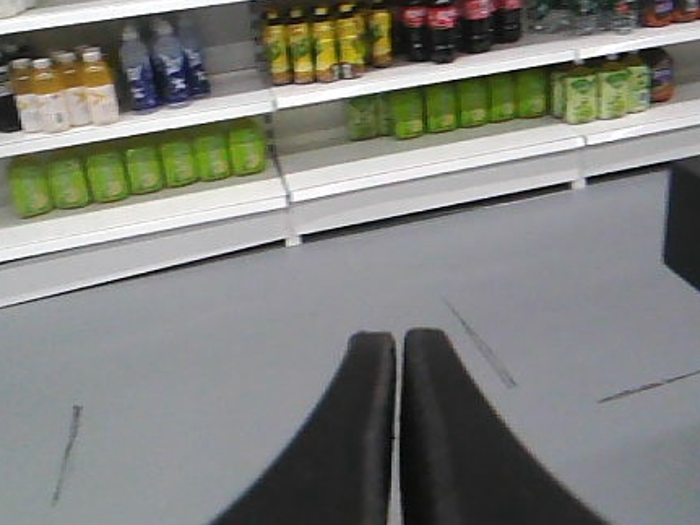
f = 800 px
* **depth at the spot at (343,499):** 0.08 m
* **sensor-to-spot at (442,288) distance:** 2.06 m
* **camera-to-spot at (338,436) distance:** 0.09 m
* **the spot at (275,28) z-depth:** 2.13 m
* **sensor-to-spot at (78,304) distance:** 2.18 m
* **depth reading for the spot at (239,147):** 2.33 m
